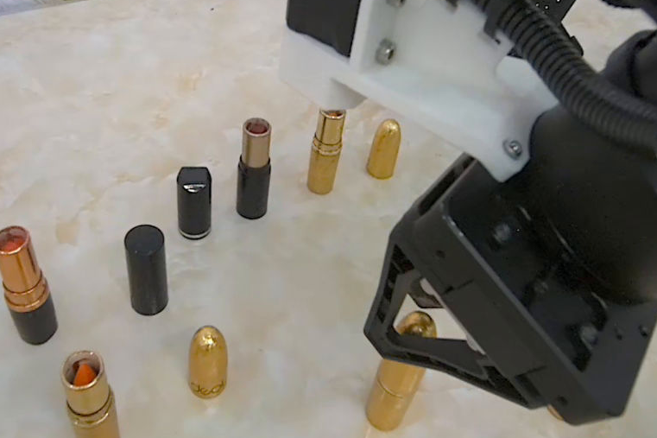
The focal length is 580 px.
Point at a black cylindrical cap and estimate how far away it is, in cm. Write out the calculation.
Location: (145, 242)
Endpoints: (143, 224), (149, 315)
Apparent size = sqrt((149 - 143)^2 + (315 - 224)^2) = 91 px
Actual size: about 4.9 cm
Distance = focal length * actual size / apparent size = 580 * 4.9 / 91 = 31.2 cm
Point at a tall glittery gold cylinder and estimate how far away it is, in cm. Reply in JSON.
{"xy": [387, 400], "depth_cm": 26.6}
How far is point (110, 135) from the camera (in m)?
0.42
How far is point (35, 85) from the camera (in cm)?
44.6
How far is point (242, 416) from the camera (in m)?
0.28
